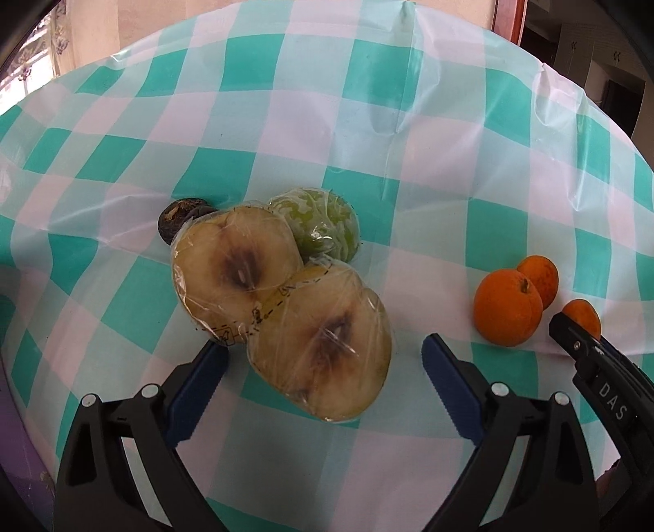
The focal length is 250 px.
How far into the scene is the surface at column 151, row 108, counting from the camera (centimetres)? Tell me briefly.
Maybe 16.8 cm.
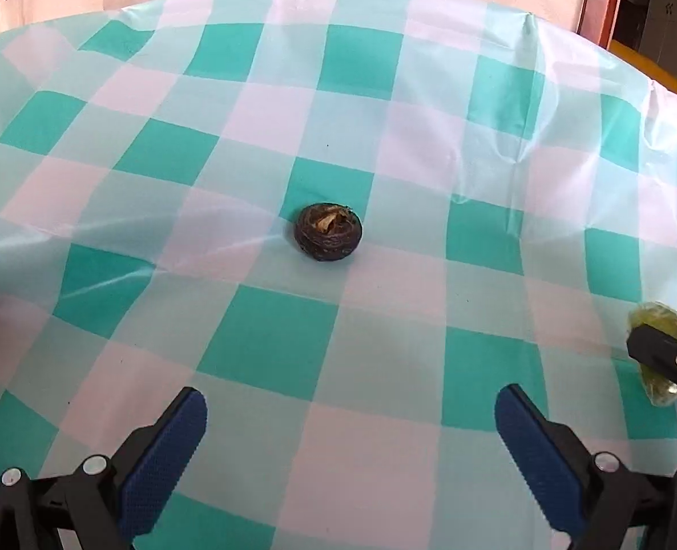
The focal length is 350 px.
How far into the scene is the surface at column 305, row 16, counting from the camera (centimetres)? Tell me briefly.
Maybe 22.3 cm.
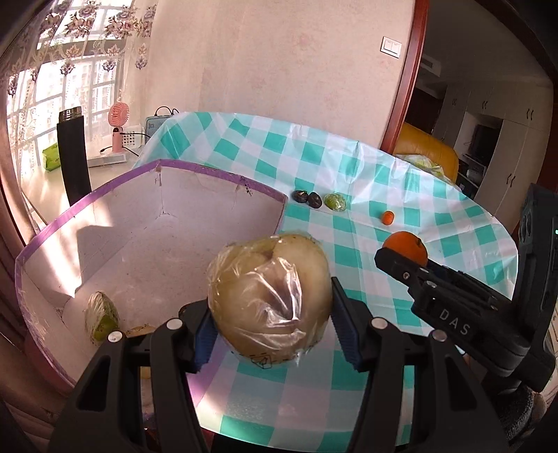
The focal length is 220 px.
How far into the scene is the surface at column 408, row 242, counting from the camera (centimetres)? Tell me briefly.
Maybe 15.6 cm.
